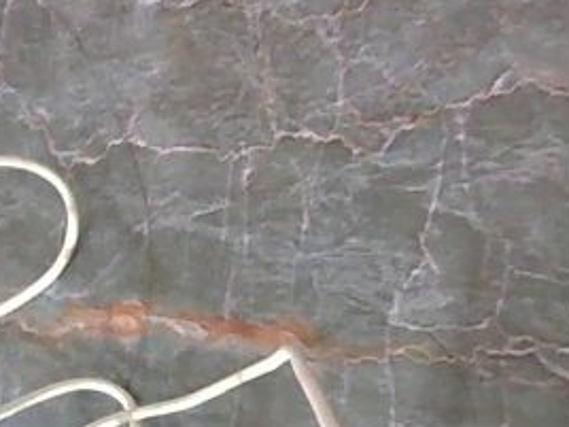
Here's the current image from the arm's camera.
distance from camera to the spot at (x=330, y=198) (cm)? about 12.8 centimetres
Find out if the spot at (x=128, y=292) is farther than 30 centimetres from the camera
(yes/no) no
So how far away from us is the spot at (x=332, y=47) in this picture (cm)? about 13.2 centimetres
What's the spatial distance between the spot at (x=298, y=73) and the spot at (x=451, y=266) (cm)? about 4.1 centimetres
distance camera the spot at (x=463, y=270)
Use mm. about 115 millimetres
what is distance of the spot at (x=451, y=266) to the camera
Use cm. about 11.6 centimetres
